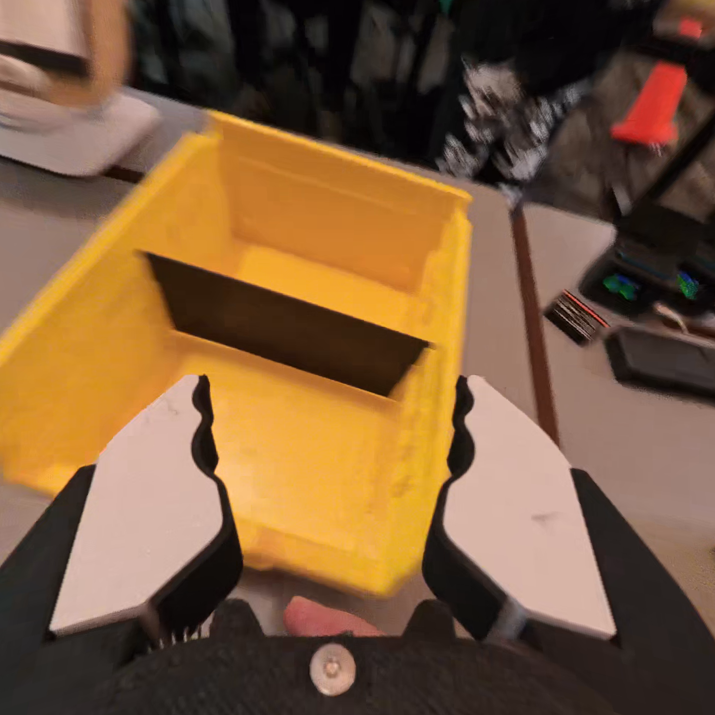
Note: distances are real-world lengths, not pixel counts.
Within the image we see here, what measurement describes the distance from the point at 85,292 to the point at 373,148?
196.6 cm

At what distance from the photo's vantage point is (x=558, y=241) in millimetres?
523

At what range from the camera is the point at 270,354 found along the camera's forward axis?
1.009ft

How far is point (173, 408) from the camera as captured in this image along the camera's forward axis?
0.333ft

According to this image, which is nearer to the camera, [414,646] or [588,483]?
[414,646]

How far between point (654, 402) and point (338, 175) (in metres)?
0.364

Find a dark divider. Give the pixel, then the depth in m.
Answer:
(285, 331), 0.281 m

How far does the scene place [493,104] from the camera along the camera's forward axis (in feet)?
3.960

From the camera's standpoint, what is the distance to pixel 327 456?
0.907 ft

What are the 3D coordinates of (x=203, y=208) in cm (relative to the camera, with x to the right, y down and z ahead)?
(-12.5, -11.6, 31.9)

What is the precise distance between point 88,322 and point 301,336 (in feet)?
0.428

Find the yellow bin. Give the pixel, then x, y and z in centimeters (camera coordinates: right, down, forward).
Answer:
(70, 361), at (-15.9, 0.4, 20.5)

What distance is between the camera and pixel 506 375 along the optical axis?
0.370 meters

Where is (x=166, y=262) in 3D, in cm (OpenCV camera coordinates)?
(-12.4, -5.9, 25.1)

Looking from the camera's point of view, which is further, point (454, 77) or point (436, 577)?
point (454, 77)

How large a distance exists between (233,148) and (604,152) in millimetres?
2901

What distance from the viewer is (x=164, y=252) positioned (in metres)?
0.276

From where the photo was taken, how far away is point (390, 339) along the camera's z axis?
26.3 cm

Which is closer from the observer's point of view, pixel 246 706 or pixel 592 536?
pixel 246 706
